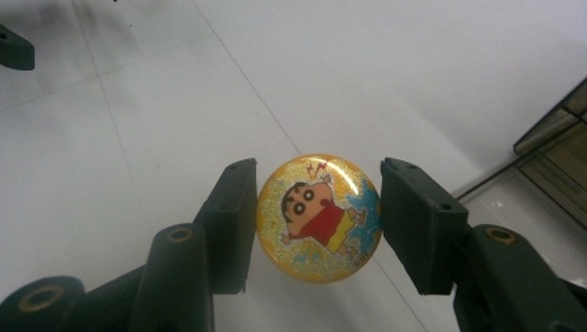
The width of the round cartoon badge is 35 mm.
